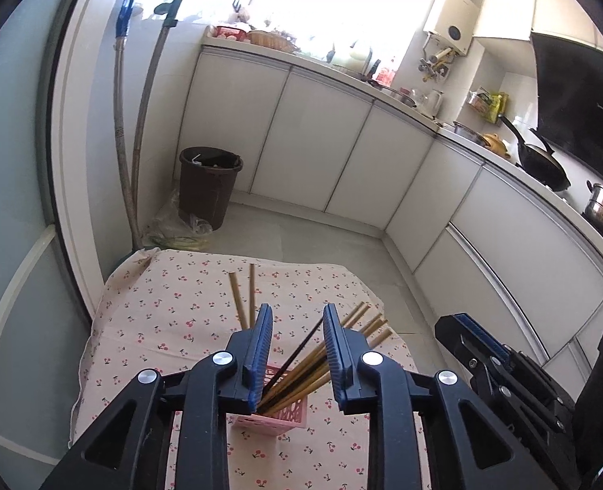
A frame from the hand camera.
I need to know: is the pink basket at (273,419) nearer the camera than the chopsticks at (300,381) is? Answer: yes
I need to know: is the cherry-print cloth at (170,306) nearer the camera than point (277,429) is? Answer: no
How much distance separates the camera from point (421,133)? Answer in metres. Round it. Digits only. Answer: 1.09
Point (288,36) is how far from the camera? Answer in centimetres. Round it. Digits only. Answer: 117
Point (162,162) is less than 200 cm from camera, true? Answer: yes
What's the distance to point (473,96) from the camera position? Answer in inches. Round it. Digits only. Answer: 43
